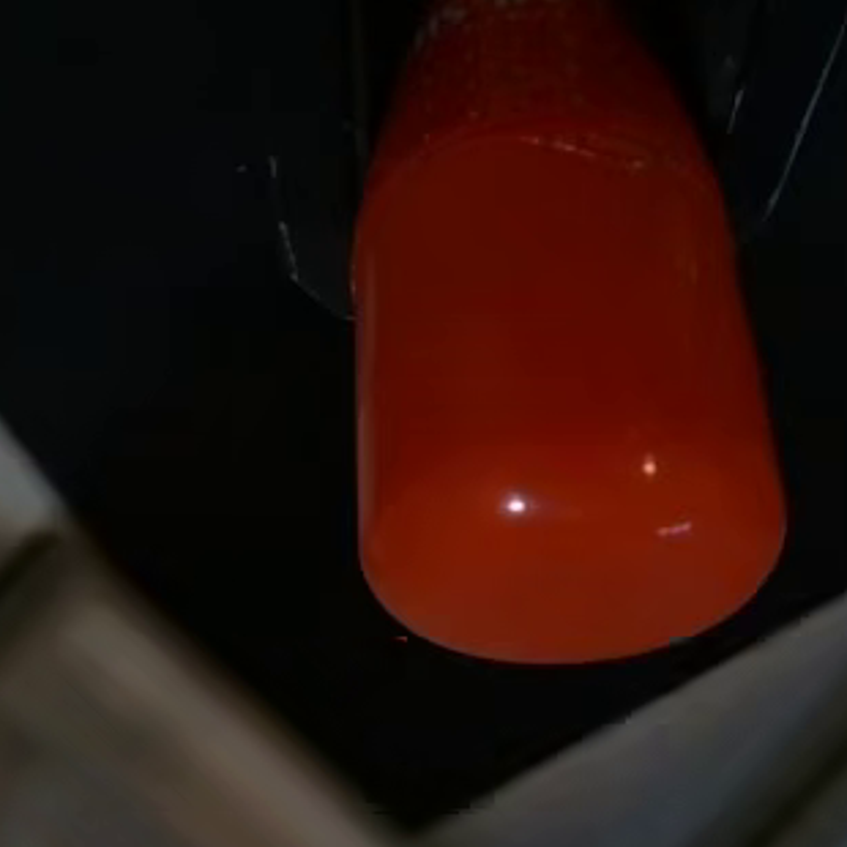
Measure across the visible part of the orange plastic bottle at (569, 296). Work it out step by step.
True size ≈ 2.4 cm
Edge pixels: (356, 303), (736, 291)
Size in the image = √((736 − 356)² + (303 − 291)²) = 380 px
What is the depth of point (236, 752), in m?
0.666
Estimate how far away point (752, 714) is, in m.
0.752
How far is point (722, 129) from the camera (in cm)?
7.3
